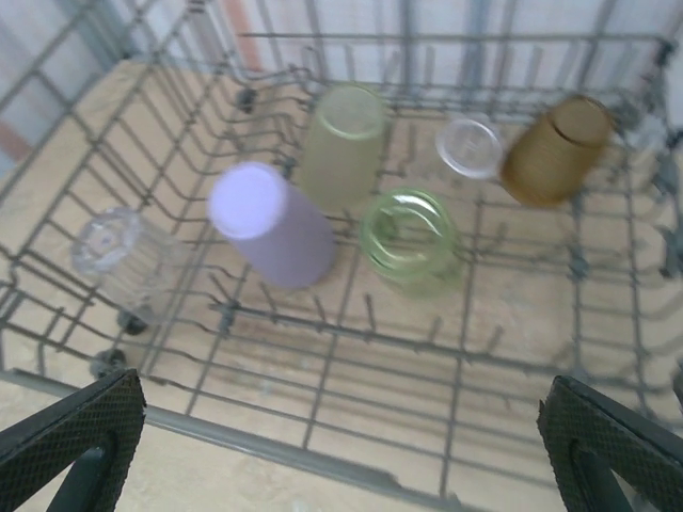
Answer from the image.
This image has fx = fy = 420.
will need to grip the amber cup, how wide is it
I need it in inches. Tell me briefly.
Answer:
I'd put it at 2.4 inches.
